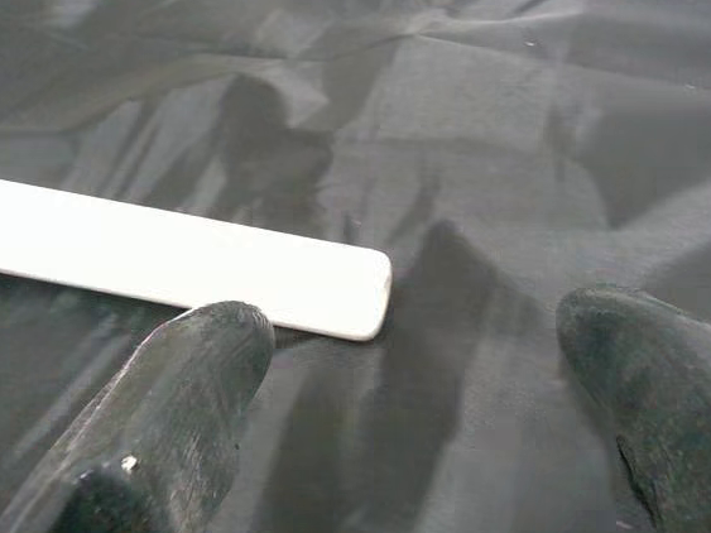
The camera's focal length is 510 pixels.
Is the surface at (648, 227) further away from the camera than the surface at (442, 433)? (Y/N)
Y
How far is the surface at (523, 187) from me, looking through this camera in cm? Leave out the unit.
17.9
How much more remote from the camera is the surface at (568, 236) than the surface at (432, 350) in cm? Leave out the unit.
2.4
the surface at (139, 212) vs the surface at (321, 416), which is further away
surface at (139, 212)
